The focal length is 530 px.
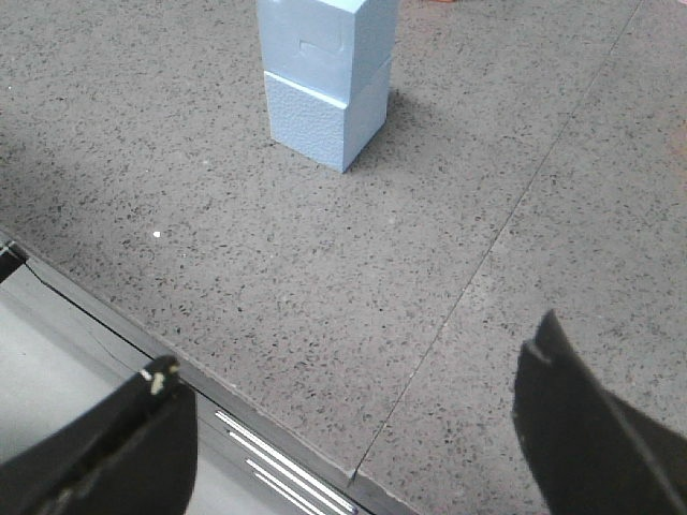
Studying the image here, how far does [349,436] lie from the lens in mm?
268

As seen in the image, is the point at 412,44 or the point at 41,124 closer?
the point at 41,124

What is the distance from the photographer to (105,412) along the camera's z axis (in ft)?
0.289

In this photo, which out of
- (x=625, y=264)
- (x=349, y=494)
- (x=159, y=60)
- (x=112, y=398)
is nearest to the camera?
(x=112, y=398)

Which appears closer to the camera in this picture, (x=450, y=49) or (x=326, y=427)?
(x=326, y=427)

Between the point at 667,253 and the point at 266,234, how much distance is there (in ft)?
0.823

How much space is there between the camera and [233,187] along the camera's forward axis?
0.352 meters

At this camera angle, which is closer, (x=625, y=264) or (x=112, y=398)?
(x=112, y=398)

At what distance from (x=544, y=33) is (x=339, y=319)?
0.315 meters

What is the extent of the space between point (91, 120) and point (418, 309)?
265 millimetres

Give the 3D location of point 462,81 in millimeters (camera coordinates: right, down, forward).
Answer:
(95, -128, 415)

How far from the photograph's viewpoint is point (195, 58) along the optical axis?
419 millimetres

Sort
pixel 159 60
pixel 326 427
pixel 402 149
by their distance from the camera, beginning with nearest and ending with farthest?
pixel 326 427 < pixel 402 149 < pixel 159 60

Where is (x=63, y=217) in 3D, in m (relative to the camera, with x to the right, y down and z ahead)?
(-0.174, -0.017, 0.335)

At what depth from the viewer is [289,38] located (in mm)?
297

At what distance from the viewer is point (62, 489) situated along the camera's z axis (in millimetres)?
68

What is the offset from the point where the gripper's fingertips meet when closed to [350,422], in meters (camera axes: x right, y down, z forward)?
(0.002, 0.059, 0.156)

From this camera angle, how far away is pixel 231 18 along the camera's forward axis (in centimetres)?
44.7

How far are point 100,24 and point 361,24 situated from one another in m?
0.271

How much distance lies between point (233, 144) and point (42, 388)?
39.92 inches

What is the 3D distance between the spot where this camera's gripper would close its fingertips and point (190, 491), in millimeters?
45

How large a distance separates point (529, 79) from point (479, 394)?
0.260 meters

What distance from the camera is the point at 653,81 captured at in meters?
0.421

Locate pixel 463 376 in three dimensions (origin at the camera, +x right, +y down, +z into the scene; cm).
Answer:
(6.7, 7.1, 28.7)

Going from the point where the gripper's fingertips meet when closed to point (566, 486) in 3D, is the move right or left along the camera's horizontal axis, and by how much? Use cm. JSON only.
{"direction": "right", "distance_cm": 3.6}

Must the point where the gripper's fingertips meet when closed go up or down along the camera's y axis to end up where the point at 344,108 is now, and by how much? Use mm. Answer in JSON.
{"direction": "up", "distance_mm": 112}

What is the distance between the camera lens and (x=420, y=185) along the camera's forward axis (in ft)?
1.172
